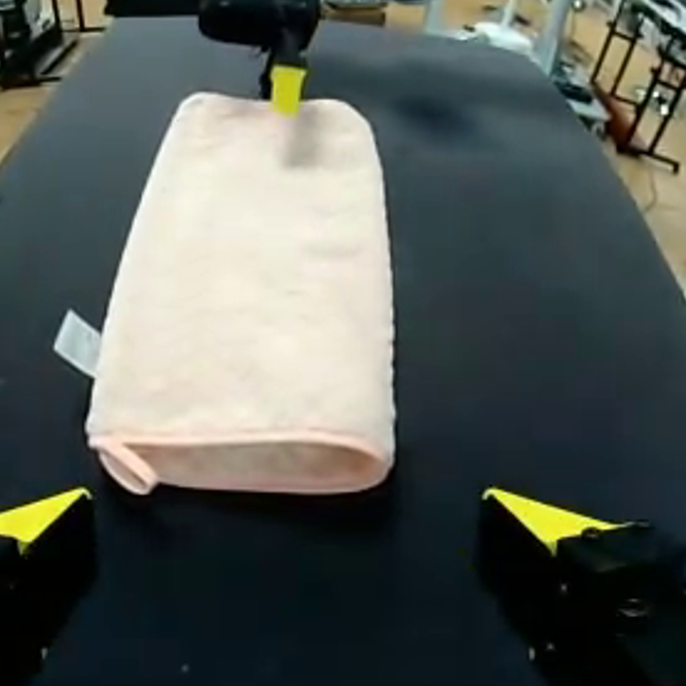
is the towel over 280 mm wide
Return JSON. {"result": false}
